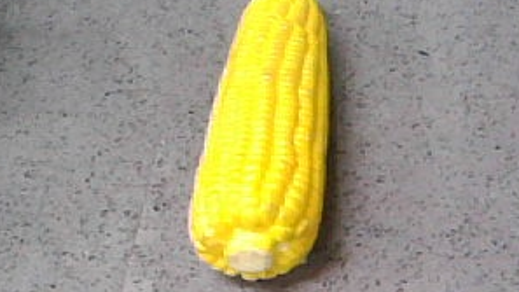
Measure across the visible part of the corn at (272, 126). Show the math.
Physical size ≈ 4.7 cm
Endpoints: (211, 117), (326, 134)
Size in the image = √((326 - 211)² + (134 - 117)²) = 116 px
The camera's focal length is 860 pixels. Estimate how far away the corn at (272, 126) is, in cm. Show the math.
Depth = focal length · physical size / size in the image = 860 · 4.7 / 116 = 34.8 cm
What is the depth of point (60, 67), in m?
0.438
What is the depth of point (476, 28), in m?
0.441
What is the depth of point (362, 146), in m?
0.390
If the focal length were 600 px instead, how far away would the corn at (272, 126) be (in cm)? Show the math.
Depth = focal length · physical size / size in the image = 600 · 4.7 / 116 = 24.3 cm
